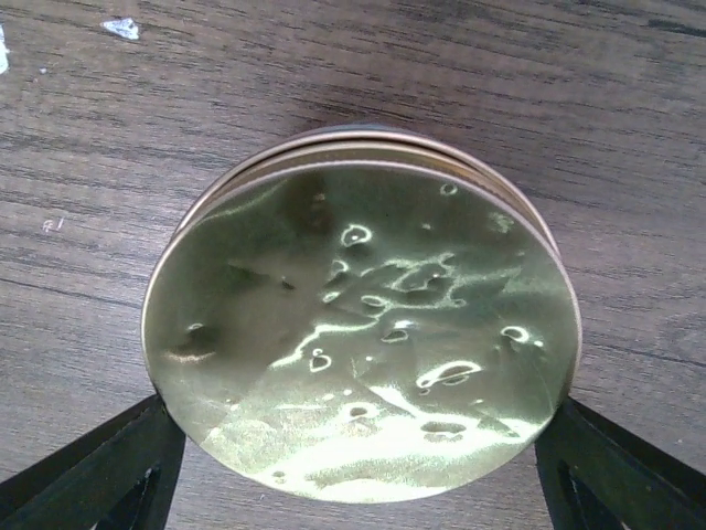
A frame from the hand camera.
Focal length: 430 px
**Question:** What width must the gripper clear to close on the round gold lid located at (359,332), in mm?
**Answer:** Around 79 mm across.

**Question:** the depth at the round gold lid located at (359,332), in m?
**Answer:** That's 0.079 m.

